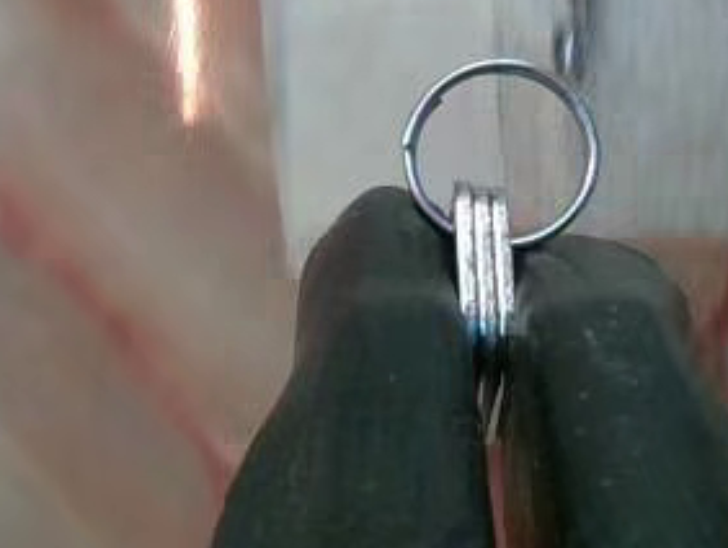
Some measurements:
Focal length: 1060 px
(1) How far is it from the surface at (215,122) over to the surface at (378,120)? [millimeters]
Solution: 25 millimeters
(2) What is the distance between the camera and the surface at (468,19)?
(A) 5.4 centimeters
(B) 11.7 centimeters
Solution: (B) 11.7 centimeters
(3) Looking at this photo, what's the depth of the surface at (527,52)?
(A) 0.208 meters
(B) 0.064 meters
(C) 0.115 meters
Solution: (C) 0.115 meters
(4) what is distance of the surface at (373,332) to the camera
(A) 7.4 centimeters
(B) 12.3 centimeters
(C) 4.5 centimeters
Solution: (A) 7.4 centimeters
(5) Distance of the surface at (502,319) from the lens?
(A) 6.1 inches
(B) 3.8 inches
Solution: (B) 3.8 inches
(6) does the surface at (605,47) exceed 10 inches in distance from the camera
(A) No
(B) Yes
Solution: (A) No
